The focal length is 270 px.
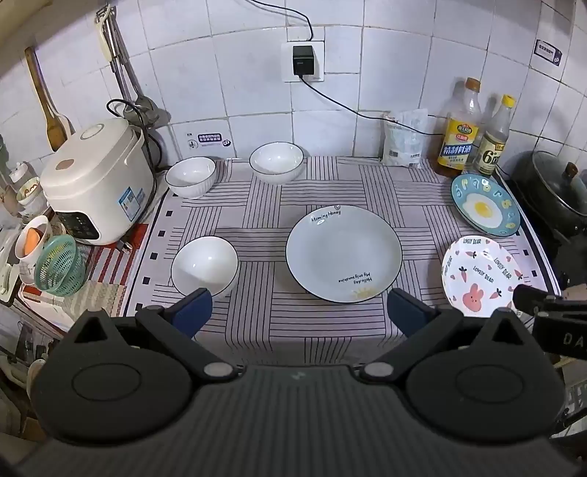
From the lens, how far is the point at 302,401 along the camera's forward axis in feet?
0.164

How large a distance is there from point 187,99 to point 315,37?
312 millimetres

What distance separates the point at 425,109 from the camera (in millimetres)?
533

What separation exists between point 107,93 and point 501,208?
3.266 ft

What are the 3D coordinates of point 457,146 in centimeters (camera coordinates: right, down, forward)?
(37.5, -18.5, 53.9)

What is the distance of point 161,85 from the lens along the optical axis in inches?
19.95

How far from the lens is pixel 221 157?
675mm

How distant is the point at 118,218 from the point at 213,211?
8.18 inches

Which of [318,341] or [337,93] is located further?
[337,93]

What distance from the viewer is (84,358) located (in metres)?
0.052

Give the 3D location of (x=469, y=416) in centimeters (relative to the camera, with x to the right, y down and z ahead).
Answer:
(3.6, 3.9, 3.8)

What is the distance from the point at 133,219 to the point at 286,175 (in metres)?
0.344

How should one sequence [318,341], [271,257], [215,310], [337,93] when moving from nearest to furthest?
[318,341] → [215,310] → [271,257] → [337,93]

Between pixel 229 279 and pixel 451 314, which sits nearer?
pixel 451 314

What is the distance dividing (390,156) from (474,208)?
0.770ft

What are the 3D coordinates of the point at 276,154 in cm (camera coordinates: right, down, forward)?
(-4.5, -16.6, 61.4)

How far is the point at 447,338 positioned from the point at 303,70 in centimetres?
47.8

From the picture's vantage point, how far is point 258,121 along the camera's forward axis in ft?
1.961

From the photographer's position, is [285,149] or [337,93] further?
[285,149]

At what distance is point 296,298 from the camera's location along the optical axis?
43.7 cm

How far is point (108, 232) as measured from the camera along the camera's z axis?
0.473 m

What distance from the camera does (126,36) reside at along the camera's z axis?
0.394 metres

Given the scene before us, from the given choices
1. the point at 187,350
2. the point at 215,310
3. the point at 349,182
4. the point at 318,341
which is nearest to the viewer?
the point at 187,350
